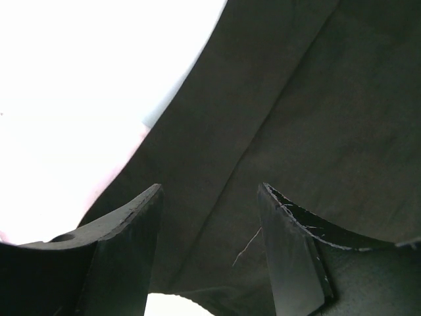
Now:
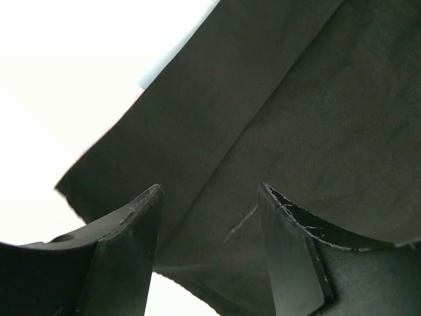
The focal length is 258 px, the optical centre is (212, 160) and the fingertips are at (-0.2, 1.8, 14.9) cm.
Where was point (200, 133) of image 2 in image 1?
[200, 167]
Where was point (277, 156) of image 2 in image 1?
[274, 180]
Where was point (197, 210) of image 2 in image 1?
[205, 237]
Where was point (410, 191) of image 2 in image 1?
[409, 200]
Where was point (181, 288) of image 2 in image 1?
[198, 306]
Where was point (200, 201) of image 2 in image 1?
[207, 228]
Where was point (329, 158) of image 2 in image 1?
[324, 177]
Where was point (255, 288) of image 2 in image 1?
[267, 304]
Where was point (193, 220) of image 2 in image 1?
[202, 247]
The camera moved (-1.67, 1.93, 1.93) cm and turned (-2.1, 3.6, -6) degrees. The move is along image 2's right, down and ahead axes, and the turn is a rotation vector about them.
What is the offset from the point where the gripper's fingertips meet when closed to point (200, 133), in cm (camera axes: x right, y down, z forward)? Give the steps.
Same point in image 1: (200, 167)
Lens distortion: small
Corrected for the turn = (200, 167) rotated by (2.1, -3.6, 6) degrees = (184, 155)
Shift in y = 155 − 133 = 22 px
Pixels from centre = 155 − 160 = -5 px
Depth = (focal length × move down − pixels from centre × move ahead) / shift = (258 × 1.93 − (-5) × 1.93) / 22 = (497.94 − (-9.65)) / 22 = 507.59 / 22 = 23.1 cm
Right of the camera = (x − centre x) × depth / focal length = (200 − 212) × 23.1 / 258 = -1.1 cm
Down from the camera = (y − centre y) × depth / focal length = (133 − 160) × 23.1 / 258 = -2.4 cm
From the fingertips = (right, down, depth) − fingertips = (-1.1, -2.4, 23.1) − (-0.2, 1.8, 14.9) = (-0.9, -4.2, 8.2) cm
Between the fingers? no
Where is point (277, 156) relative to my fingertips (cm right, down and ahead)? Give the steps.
Same point in image 1: (274, 180)
Lens distortion: small
Corrected for the turn = (274, 180) rotated by (2.1, -3.6, 6) degrees = (255, 176)
Shift in x = 255 − 277 = -22 px
Pixels from centre = 255 − 212 = 43 px
Depth = (focal length × move right − pixels from centre × move ahead) / shift = (258 × (-1.67) − 43 × 1.93) / (-22) = (-430.86 − 82.99) / (-22) = -513.85 / (-22) = 23.4 cm
Right of the camera = (x − centre x) × depth / focal length = (277 − 212) × 23.4 / 258 = 5.9 cm
Down from the camera = (y − centre y) × depth / focal length = (156 − 160) × 23.4 / 258 = -0.4 cm
From the fingertips = (right, down, depth) − fingertips = (5.9, -0.4, 23.4) − (-0.2, 1.8, 14.9) = (6.1, -2.2, 8.5) cm
Between the fingers? no
